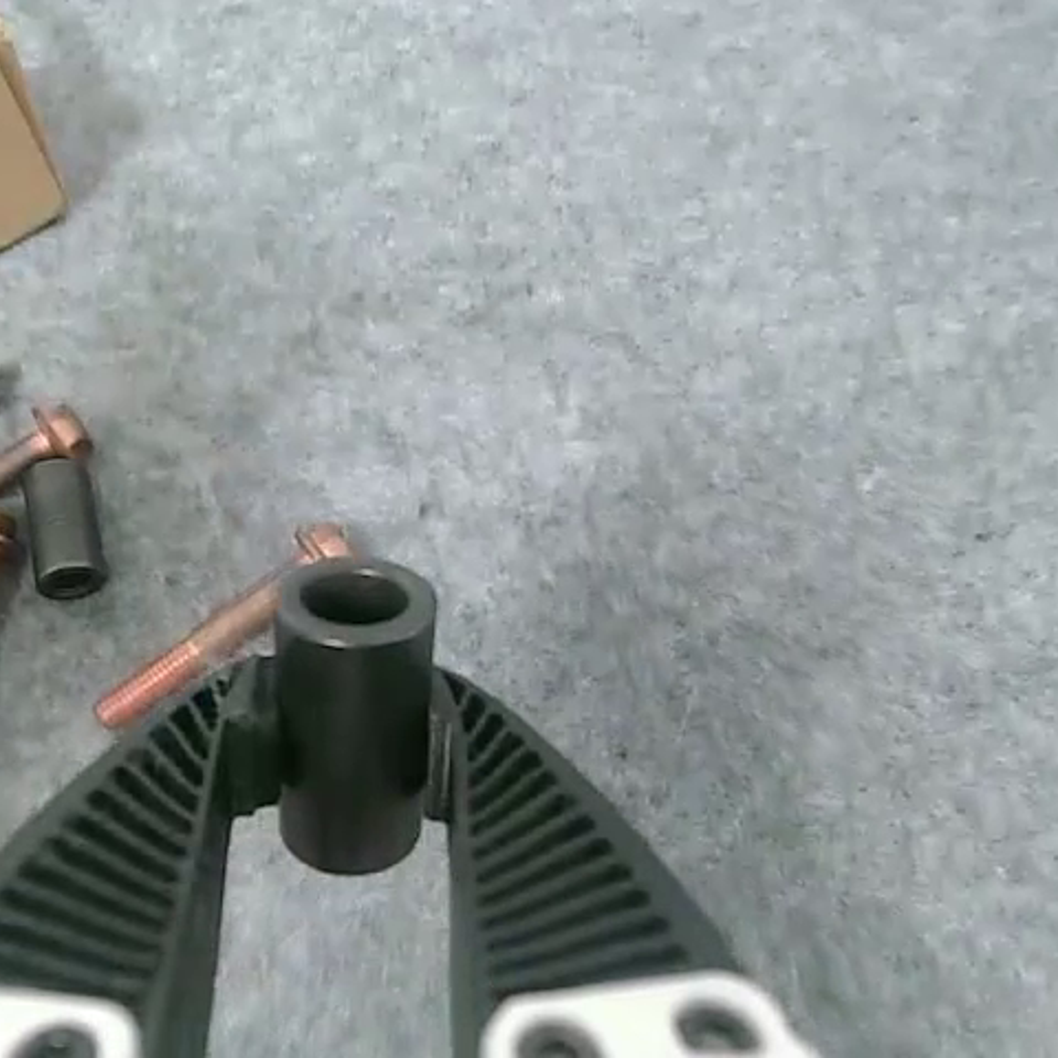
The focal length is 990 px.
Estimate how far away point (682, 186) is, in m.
0.324
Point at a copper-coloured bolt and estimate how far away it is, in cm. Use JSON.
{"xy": [58, 435], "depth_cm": 27.3}
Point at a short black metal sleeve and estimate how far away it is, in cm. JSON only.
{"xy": [331, 792], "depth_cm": 12.5}
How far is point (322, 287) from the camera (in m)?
0.313
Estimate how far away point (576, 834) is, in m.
0.100
